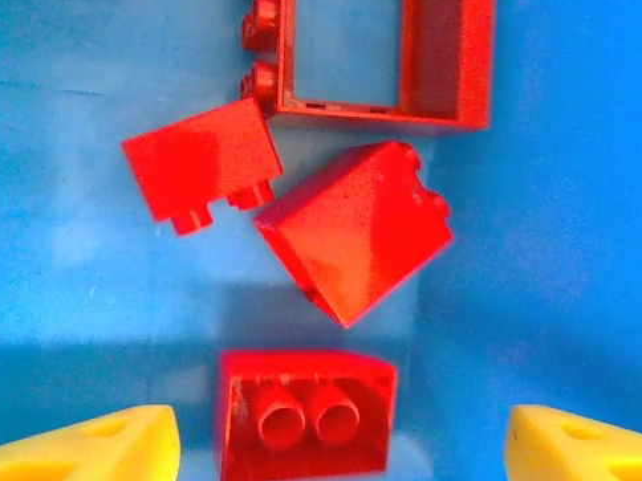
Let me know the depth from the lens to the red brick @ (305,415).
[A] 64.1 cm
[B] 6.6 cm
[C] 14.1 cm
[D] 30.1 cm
[C] 14.1 cm

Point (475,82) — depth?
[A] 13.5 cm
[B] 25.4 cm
[A] 13.5 cm

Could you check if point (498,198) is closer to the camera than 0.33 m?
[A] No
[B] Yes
[B] Yes

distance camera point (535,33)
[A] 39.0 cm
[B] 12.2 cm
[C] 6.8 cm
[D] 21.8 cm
[B] 12.2 cm

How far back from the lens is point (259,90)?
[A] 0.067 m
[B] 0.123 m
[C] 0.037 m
[B] 0.123 m

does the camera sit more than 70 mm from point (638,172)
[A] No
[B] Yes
[B] Yes

